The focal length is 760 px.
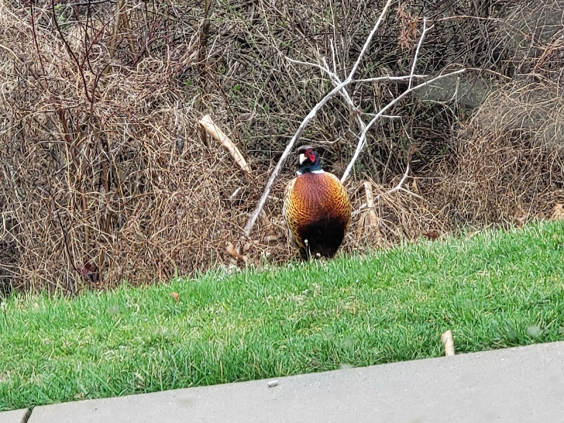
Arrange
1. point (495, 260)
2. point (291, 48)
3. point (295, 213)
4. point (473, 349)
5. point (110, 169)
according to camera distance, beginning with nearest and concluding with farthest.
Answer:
1. point (473, 349)
2. point (495, 260)
3. point (295, 213)
4. point (110, 169)
5. point (291, 48)

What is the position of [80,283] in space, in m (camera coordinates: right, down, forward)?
(-1.93, 0.69, 7.30)

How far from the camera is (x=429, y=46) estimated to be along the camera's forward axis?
985cm

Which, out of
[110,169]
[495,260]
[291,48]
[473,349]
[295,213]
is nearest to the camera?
[473,349]

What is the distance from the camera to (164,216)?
7125 millimetres

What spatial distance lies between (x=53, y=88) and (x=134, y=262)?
70.6 inches

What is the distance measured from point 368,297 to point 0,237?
4520 mm

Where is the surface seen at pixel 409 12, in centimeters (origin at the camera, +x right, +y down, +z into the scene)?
(155, -242, 929)

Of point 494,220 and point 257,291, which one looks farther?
point 494,220

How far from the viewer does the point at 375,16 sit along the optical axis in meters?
9.45

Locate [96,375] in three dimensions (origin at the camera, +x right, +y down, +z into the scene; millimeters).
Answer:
(-898, 794, 3693)

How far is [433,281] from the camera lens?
179 inches

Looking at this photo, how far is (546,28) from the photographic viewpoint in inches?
337

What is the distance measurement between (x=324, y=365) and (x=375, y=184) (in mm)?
4585

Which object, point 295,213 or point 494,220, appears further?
point 494,220

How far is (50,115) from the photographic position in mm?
7246

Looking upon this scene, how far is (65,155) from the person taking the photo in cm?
735

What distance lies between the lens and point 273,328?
4066mm

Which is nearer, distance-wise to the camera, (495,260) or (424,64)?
(495,260)

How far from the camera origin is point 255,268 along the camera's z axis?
20.3 ft

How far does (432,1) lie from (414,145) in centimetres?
183

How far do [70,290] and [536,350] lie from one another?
5.01 metres

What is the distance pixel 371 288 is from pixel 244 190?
360 cm
